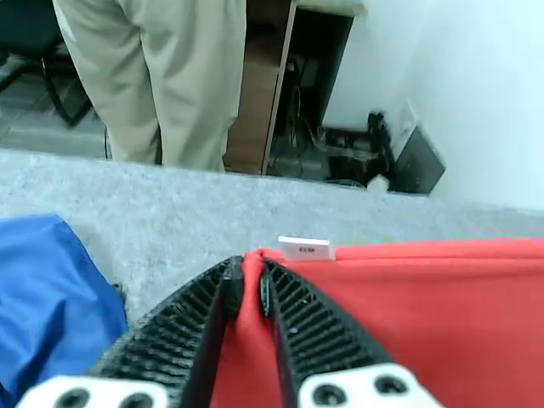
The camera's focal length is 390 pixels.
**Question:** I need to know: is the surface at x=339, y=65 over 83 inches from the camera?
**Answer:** No

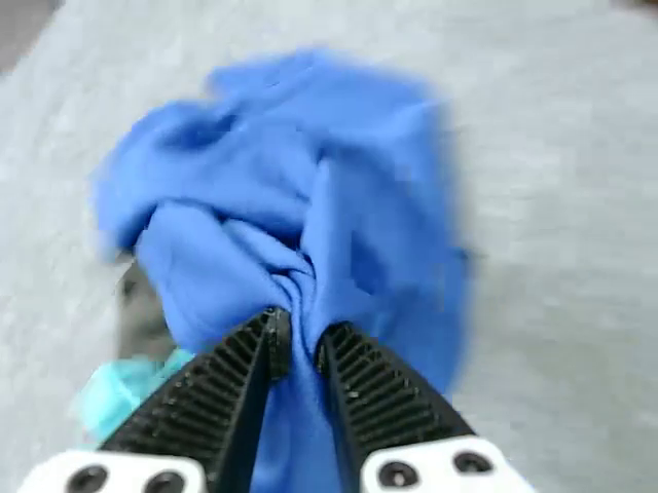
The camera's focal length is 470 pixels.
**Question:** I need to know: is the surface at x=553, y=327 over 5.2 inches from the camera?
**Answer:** Yes

